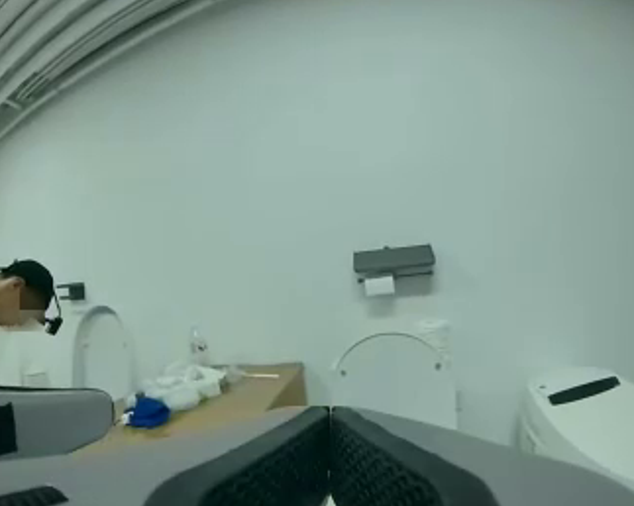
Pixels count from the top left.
If I'm looking through this camera, how far away is point <581, 363>? (Unit: mm) Answer: 891 mm
Which is further into the scene, point <440, 342> or point <144, 32>? Answer: Point <144, 32>
Is point <450, 383> less than 1000 mm out from the lens? Answer: Yep
